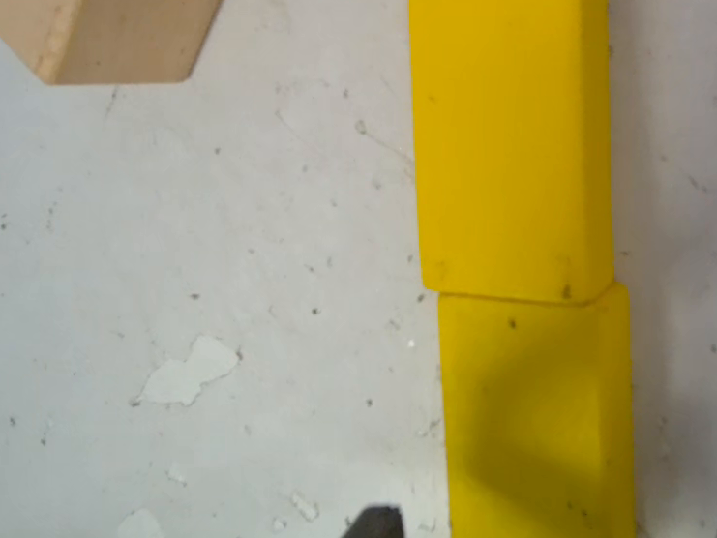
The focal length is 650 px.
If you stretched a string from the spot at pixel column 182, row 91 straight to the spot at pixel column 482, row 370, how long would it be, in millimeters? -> Around 93 mm
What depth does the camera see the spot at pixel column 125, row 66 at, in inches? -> Around 5.6 in
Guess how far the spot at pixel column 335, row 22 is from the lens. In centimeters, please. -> Around 13.0 cm
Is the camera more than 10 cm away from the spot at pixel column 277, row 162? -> Yes
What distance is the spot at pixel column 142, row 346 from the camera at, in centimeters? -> Around 18.7 cm
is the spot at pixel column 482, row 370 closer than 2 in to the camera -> No
